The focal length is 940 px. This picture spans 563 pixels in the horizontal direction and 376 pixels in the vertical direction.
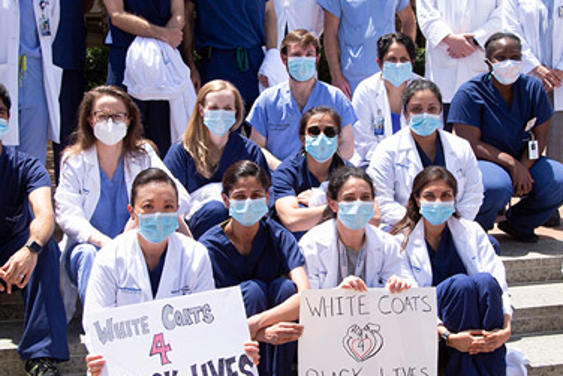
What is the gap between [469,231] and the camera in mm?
5216

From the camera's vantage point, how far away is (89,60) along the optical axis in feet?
68.5

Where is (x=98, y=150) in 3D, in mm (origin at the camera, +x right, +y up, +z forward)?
(-1081, 220, 5564)

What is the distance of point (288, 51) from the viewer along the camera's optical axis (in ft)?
20.3

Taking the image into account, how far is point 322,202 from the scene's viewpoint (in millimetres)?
5458

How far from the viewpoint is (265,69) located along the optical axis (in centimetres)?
702

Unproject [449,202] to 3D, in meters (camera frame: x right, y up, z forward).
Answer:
(0.91, -0.08, 5.07)

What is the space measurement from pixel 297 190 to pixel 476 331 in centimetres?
142

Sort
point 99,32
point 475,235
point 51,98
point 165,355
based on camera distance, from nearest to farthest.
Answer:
point 165,355, point 475,235, point 51,98, point 99,32

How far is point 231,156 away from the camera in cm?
576

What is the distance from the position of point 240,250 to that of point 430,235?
3.57 feet

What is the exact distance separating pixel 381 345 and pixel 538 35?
3.45 m

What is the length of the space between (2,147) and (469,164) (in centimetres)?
279

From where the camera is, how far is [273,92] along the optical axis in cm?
636

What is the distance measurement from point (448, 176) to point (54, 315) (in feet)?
7.31

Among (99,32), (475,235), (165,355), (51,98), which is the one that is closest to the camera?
(165,355)

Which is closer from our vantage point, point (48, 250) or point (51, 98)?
point (48, 250)

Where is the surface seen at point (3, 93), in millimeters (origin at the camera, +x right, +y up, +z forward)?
(-1542, 523, 5254)

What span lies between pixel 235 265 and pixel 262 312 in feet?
1.05

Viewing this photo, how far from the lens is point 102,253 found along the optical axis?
181 inches

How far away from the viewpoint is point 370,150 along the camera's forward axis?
6624 millimetres

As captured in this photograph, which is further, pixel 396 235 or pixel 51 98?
pixel 51 98

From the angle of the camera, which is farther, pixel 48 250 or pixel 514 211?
pixel 514 211
